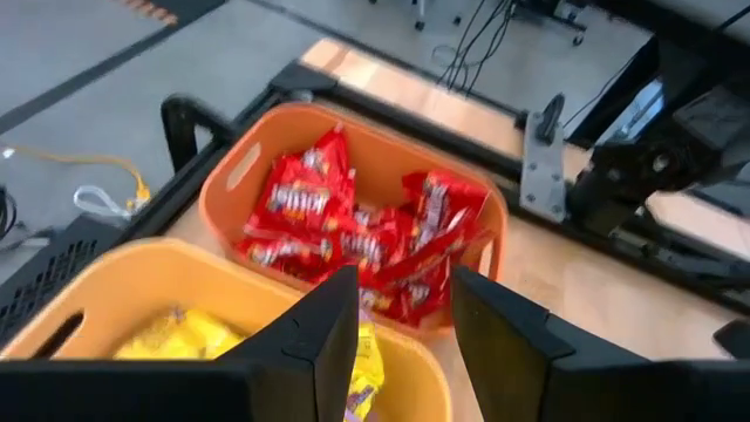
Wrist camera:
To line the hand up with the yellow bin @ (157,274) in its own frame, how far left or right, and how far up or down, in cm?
14.0 left, then 5.3 down

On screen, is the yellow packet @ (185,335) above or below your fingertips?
Below

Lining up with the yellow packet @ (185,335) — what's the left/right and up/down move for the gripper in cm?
13.0 left, then 9.5 down

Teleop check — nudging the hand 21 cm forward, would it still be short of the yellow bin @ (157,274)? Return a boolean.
False

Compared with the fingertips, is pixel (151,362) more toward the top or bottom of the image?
Bottom

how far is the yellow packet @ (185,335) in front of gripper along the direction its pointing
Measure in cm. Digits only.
9.8

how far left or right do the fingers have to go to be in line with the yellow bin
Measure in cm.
14.0 left

